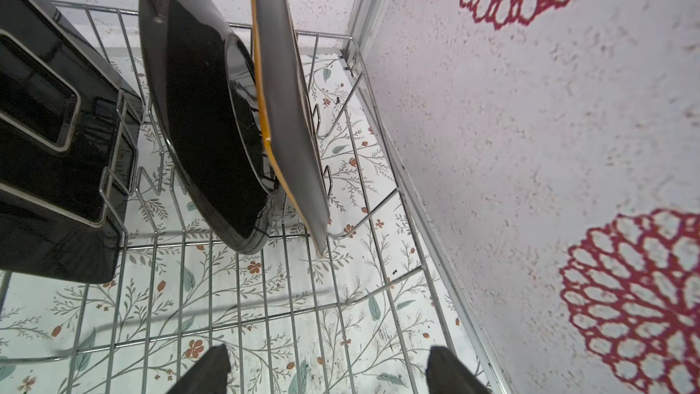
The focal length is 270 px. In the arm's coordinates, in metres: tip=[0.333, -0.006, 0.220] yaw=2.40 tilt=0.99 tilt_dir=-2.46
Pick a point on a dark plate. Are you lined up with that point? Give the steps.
Dark plate: at (194, 52)
Where the gripper would land if lowered straight down: (283, 365)
Offset right in the picture ≈ -0.081 m
Offset up in the picture ≈ 0.159 m
Picture right, in the arm's axes = (cos(yaw), sin(yaw)) = (cos(2.40), sin(2.40)) = (-0.737, 0.675)
Picture up, in the arm's axes = (-sin(yaw), cos(yaw)) = (-0.675, -0.737)
Move = offset right * picture right + offset up * picture up = -0.081 * (-0.737, 0.675) + 0.159 * (-0.675, -0.737) = (-0.048, -0.172) m
Goal = tip + move = (0.333, -0.006) + (-0.048, -0.172) = (0.285, -0.178) m
Distance to move = sqrt((-0.048)^2 + (-0.172)^2) = 0.179 m
Lined up (within 0.02 m)? 0.179 >= 0.02, so no
